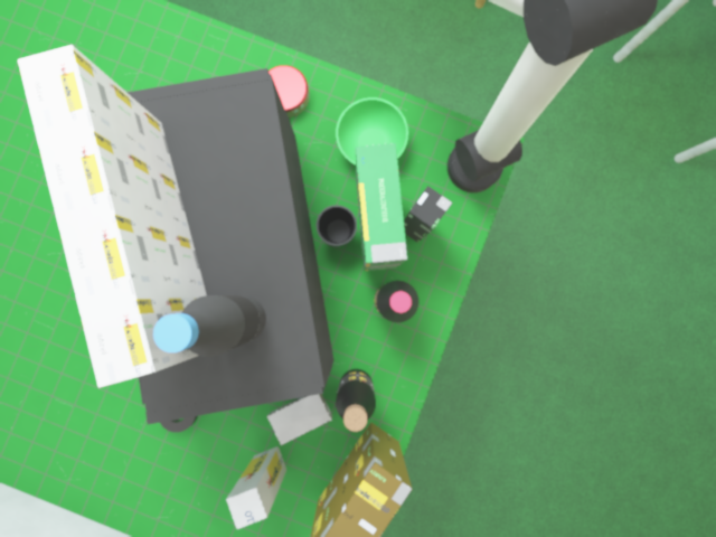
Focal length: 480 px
How far is the box seen at x=425, y=214 located from the spot at pixel x=413, y=214?
a: 29 mm
b: 17 mm
b
In terms of depth, which comes first from the camera: the bowl seen at x=370, y=126 or the spot at pixel x=168, y=157?
a: the bowl seen at x=370, y=126
b: the spot at pixel x=168, y=157
b
Depth to the spot at pixel x=399, y=74, please.
a: 370 mm
b: 1563 mm
c: 761 mm
b
